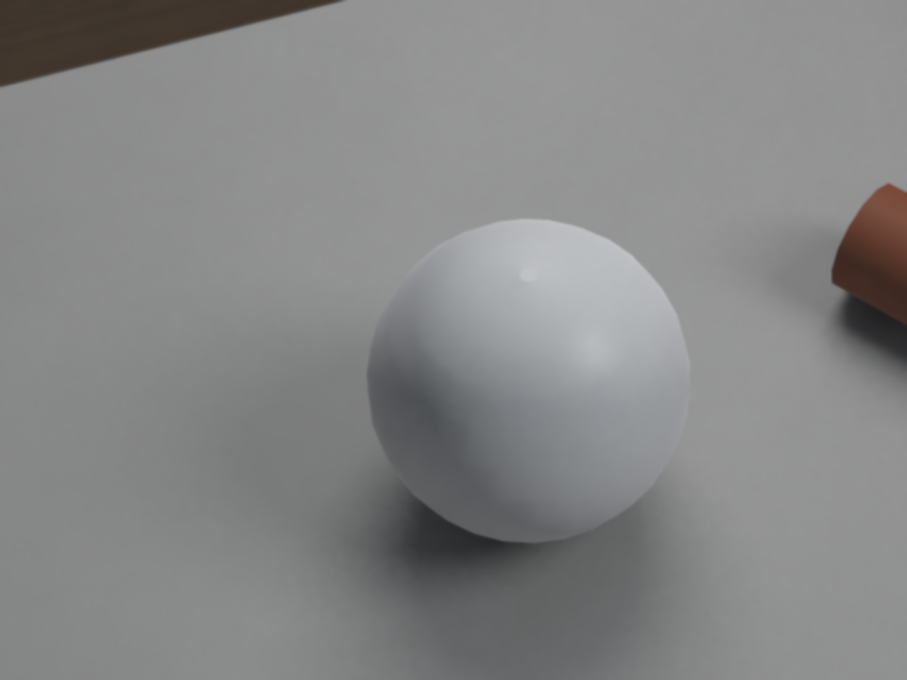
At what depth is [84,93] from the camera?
51.8cm

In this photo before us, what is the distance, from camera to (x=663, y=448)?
406 mm

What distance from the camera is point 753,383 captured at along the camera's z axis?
45.8 cm

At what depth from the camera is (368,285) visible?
0.48 meters

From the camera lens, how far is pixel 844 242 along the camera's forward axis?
45.5 cm

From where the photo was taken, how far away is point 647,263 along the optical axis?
0.48 meters

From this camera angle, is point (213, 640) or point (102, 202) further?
point (102, 202)

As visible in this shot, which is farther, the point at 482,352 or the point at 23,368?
the point at 23,368

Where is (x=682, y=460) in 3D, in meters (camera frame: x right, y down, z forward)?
(0.047, 0.025, 0.446)

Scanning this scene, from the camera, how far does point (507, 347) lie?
0.39 metres

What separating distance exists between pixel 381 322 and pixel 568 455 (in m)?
0.05

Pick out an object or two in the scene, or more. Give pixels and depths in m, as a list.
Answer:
- ball (528, 381): 0.390 m

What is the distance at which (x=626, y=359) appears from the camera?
1.295ft

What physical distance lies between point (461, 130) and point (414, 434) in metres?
0.13

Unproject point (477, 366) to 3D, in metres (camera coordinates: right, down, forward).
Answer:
(0.004, 0.005, 0.391)

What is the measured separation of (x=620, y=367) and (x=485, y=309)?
27mm

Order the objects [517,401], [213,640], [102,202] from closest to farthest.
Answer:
[517,401], [213,640], [102,202]
